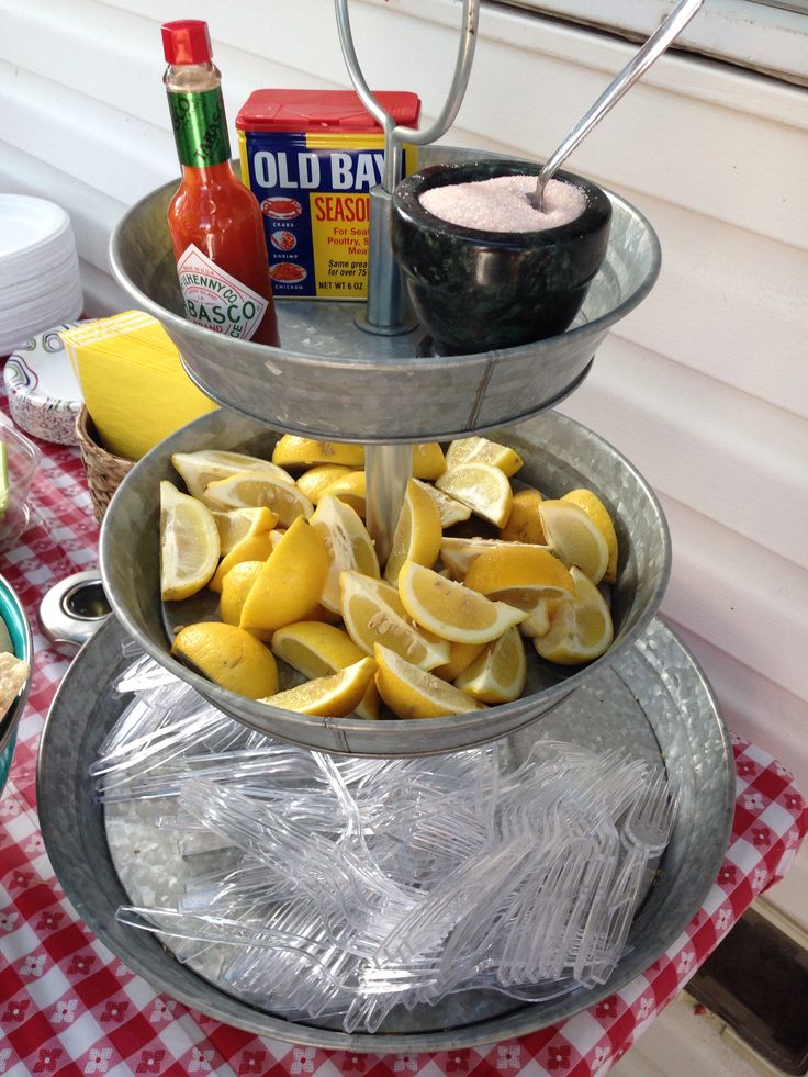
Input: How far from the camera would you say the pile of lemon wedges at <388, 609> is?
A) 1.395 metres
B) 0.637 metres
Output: B) 0.637 metres
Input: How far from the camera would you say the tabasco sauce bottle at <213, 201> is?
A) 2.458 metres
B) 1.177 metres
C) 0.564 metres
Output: C) 0.564 metres
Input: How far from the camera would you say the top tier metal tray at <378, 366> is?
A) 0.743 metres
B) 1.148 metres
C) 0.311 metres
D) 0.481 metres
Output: D) 0.481 metres
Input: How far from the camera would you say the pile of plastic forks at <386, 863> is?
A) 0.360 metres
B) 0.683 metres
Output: B) 0.683 metres
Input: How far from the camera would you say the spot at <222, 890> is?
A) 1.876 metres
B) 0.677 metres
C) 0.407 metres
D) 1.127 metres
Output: B) 0.677 metres
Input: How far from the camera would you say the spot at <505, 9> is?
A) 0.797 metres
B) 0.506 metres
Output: A) 0.797 metres
